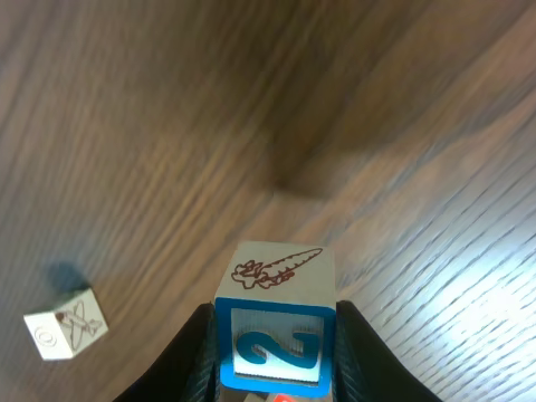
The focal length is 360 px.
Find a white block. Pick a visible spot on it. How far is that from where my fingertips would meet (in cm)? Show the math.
Where the fingertips would meet: at (269, 332), depth ≈ 9.5 cm
White block: at (66, 327), depth ≈ 20.9 cm
Forward = object depth − fingertip depth = 20.9 − 9.5 = 11.4 cm
Right of the fingertips ≈ -11.8 cm
Down from the fingertips ≈ 4.0 cm
Total distance = √(forward² + right² + down²) = √(11.4² + (-11.8)² + 4.0²) = 16.9 cm
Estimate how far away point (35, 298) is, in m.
0.257
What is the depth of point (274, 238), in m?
0.170
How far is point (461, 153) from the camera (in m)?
0.131
